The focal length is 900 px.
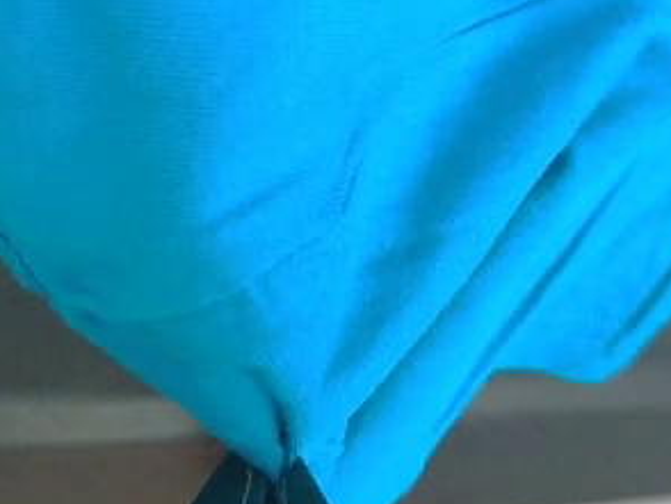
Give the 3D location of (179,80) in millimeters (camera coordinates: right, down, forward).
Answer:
(-23, -25, 136)

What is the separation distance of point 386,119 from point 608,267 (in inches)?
2.98

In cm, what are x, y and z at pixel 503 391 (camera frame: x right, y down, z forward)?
(4.6, 3.8, 24.6)

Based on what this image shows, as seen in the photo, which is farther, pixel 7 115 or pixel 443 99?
pixel 443 99

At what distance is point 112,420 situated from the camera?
8.18 inches

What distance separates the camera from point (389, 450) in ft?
0.617

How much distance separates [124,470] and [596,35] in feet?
0.489

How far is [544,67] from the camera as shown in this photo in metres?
0.160

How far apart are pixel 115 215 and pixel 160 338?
0.023 metres

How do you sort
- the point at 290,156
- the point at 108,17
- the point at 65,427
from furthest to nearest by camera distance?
1. the point at 65,427
2. the point at 290,156
3. the point at 108,17

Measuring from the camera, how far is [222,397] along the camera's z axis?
0.146 metres

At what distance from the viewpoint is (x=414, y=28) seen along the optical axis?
5.93 inches

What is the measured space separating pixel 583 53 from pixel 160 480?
147mm

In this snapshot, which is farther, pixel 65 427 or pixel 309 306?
pixel 65 427

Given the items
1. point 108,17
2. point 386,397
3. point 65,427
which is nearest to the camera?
point 108,17

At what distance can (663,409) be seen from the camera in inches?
11.09

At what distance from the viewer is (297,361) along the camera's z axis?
15.5cm

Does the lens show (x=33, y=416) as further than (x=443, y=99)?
Yes

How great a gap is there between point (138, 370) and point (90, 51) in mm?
54

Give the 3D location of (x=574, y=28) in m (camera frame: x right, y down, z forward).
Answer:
(0.040, -0.037, 0.159)

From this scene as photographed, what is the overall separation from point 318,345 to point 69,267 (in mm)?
46

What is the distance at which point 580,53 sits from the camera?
160mm

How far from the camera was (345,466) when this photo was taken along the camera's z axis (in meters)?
0.186
